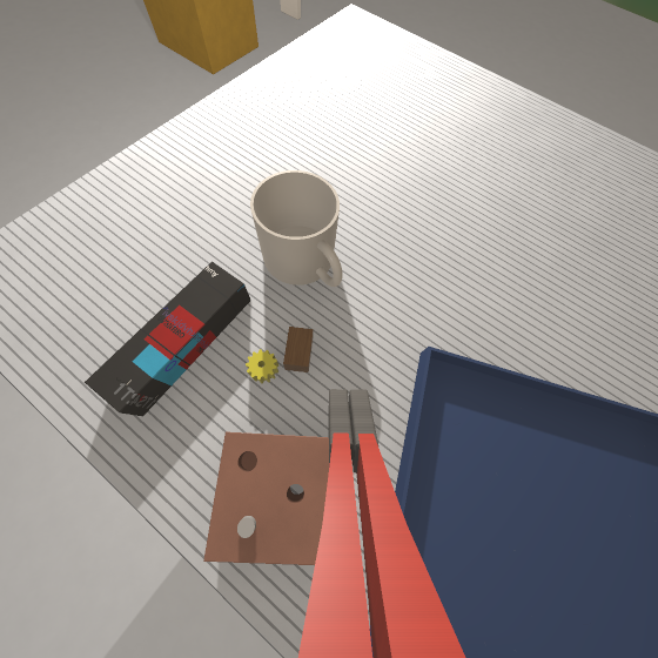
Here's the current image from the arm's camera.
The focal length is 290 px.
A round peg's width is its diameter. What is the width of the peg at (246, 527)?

Approximately 0.5 in

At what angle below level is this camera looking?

Approximately 69 degrees

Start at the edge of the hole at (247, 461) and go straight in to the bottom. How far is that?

Approximately 0.5 in

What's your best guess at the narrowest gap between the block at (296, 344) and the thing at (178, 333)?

Approximately 2.5 in

